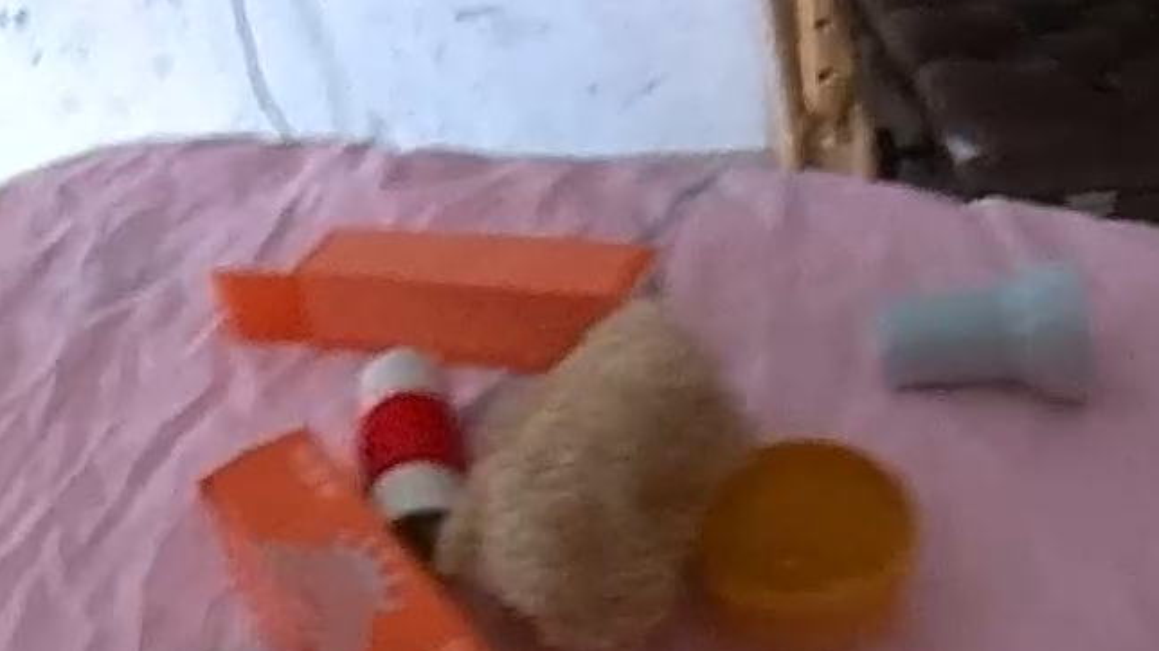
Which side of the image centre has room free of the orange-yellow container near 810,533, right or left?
Left
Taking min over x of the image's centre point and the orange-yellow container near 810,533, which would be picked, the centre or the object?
The centre
